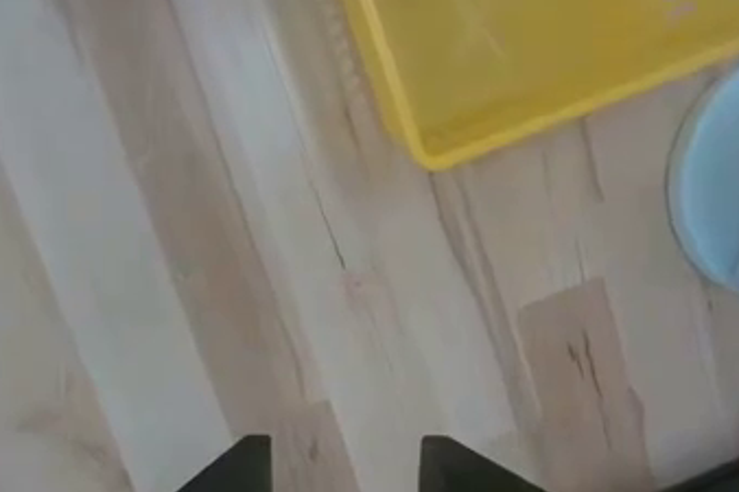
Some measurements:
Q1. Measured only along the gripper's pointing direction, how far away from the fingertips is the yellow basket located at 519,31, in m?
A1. 0.218 m.

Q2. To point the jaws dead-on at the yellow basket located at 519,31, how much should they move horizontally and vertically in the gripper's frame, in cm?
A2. Right by 8.6 cm, then up by 7.3 cm.

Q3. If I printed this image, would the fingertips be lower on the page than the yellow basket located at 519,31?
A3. Yes.

